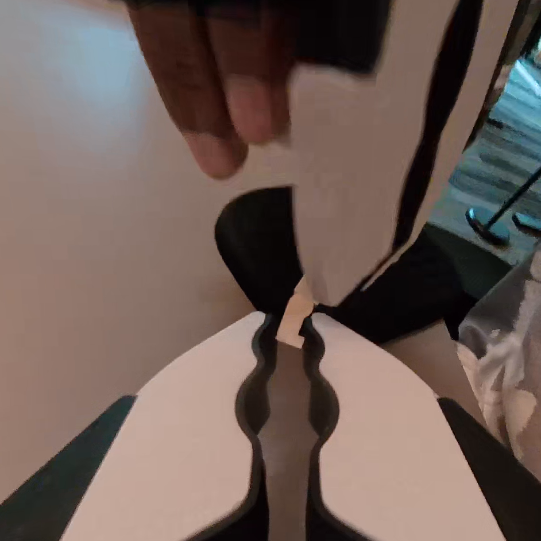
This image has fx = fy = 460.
<question>Please compare the surface at [441, 236] and the surface at [138, 223] and say which is nearer to the camera. Use a full sentence.</question>
<answer>The surface at [441, 236] and the surface at [138, 223] differ in depth, and the closer of them is the surface at [138, 223].</answer>
<question>Please compare the surface at [507, 107] and the surface at [78, 132] and say which is nearer to the camera. Use a full sentence.</question>
<answer>The surface at [507, 107] and the surface at [78, 132] differ in depth, and the closer of them is the surface at [78, 132].</answer>
<question>Please compare the surface at [249, 182] and the surface at [460, 261] and say which is nearer to the camera. Use a full sentence.</question>
<answer>The surface at [249, 182] and the surface at [460, 261] differ in depth, and the closer of them is the surface at [249, 182].</answer>
<question>Tell me how far into the scene the surface at [149, 141] sits, measured from the camera. In centimeters, please. Use a full sentence.</question>
<answer>The camera is separated from the surface at [149, 141] by 33.5 centimetres.</answer>
<question>Roughly how far is the surface at [441, 236] from the surface at [149, 141] in the actual scene? In centimeters, please. Use a full sentence.</question>
<answer>The vector from the surface at [441, 236] to the surface at [149, 141] has a length of 30.4 centimetres.</answer>
